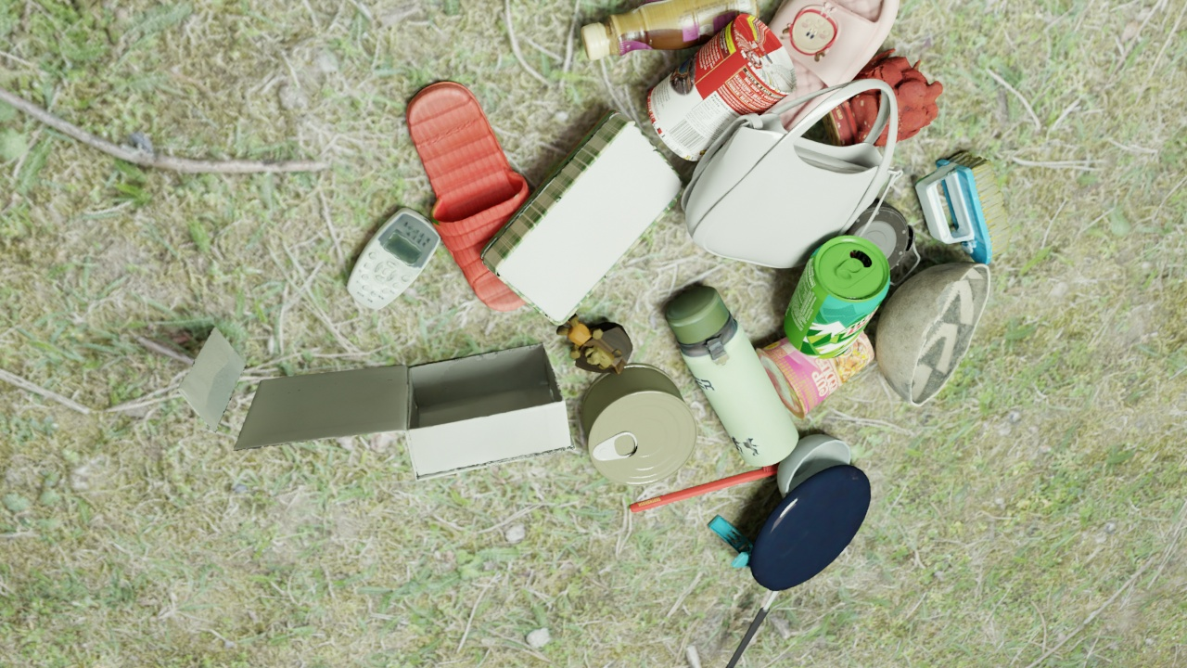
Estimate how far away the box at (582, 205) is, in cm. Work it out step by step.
Opposite edges: (652, 144), (515, 293)
Physical size ≈ 20.5 cm
Size in the image = √((652 − 515)² + (293 − 144)²) = 202 px
Focal length ≈ 850 px
Depth = focal length × physical size / size in the image = 850 × 20.5 / 202 = 86.3 cm
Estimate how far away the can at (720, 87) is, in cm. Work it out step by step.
Opposite edges: (657, 135), (780, 42)
Physical size ≈ 14.7 cm
Size in the image = √((780 − 657)² + (135 − 42)²) = 154 px
Depth = focal length × physical size / size in the image = 850 × 14.7 / 154 = 81.1 cm
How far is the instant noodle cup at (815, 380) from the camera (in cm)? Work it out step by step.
Opposite edges: (774, 387), (868, 337)
Physical size ≈ 12.3 cm
Size in the image = √((868 − 774)² + (387 − 337)²) = 106 px
Depth = focal length × physical size / size in the image = 850 × 12.3 / 106 = 98.6 cm
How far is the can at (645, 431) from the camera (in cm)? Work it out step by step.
Opposite edges: (637, 363), (637, 485)
Physical size ≈ 14.3 cm
Size in the image = 485 − 363 = 122 px
Depth = focal length × physical size / size in the image = 850 × 14.3 / 122 = 99.6 cm
